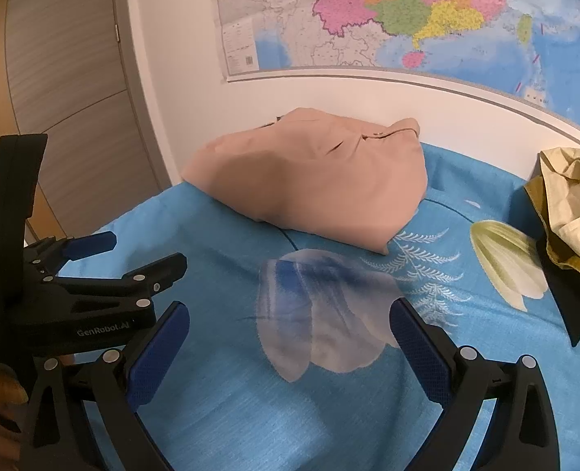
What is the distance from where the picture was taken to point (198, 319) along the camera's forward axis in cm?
20.5

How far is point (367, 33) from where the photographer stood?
24.7 cm

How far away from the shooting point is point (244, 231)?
28.5 cm

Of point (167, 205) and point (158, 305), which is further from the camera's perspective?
point (167, 205)

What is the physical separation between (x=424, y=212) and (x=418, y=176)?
4.4cm

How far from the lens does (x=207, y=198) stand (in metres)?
0.35

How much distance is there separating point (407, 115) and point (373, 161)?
106 mm

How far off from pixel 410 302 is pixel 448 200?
0.584 ft

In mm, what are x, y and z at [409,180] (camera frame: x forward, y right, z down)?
(250, 132, -61)

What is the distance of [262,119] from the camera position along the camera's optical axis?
1.689 ft

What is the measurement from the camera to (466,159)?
255mm

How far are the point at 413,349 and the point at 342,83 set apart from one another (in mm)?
374

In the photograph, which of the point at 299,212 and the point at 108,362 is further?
the point at 299,212

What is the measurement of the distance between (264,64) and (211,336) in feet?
1.57

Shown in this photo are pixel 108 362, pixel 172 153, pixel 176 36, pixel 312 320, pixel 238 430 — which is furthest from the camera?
pixel 172 153

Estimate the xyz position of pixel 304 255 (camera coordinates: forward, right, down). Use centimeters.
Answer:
(24.3, 1.4, 2.0)

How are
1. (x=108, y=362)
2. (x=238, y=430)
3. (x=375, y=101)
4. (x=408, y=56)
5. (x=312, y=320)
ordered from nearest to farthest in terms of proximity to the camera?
1. (x=108, y=362)
2. (x=238, y=430)
3. (x=312, y=320)
4. (x=408, y=56)
5. (x=375, y=101)

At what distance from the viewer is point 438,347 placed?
0.229 ft

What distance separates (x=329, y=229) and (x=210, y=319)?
14.0 cm

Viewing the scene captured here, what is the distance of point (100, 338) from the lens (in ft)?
0.25

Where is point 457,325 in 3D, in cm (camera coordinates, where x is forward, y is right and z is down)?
(16.0, 13.4, 7.2)

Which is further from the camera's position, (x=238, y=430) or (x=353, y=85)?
(x=353, y=85)

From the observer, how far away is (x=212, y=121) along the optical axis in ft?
2.22
